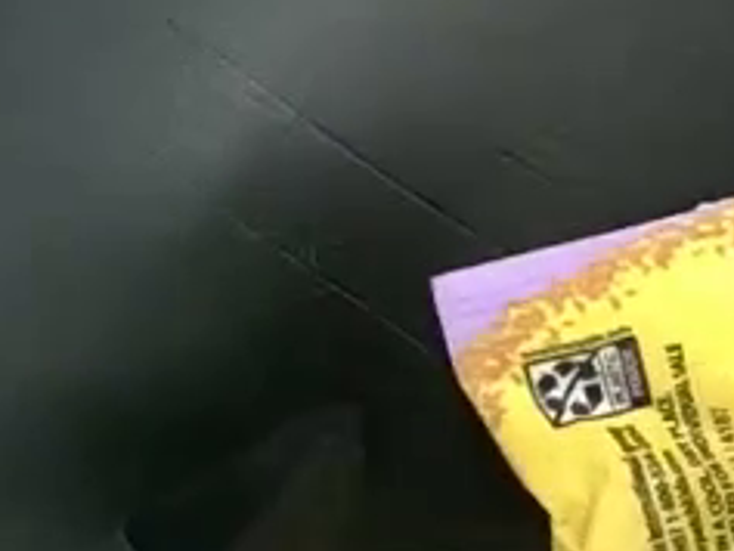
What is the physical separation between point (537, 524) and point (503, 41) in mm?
52

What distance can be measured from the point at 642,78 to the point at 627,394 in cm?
3.5

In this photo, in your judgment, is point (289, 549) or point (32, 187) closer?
point (289, 549)

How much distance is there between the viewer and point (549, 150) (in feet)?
0.35

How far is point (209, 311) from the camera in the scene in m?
0.11

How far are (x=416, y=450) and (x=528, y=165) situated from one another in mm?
33

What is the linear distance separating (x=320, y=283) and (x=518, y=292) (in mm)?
22

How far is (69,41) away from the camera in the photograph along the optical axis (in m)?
0.10

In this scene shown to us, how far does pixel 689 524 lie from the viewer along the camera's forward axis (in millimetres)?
94

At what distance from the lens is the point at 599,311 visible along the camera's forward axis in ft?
0.31

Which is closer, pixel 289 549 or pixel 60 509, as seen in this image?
pixel 289 549

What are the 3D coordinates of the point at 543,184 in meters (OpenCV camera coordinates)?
(0.019, -0.010, 0.106)

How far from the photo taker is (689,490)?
9.4 cm

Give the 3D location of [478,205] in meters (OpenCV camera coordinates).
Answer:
(0.012, -0.007, 0.106)

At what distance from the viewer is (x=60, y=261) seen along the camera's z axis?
0.345 feet

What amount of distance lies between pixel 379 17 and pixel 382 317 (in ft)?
0.10

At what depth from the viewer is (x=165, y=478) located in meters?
0.11

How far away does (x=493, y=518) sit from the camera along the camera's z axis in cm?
10.9

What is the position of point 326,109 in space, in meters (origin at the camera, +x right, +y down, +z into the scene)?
(-0.004, -0.017, 0.105)

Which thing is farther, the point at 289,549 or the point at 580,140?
the point at 580,140
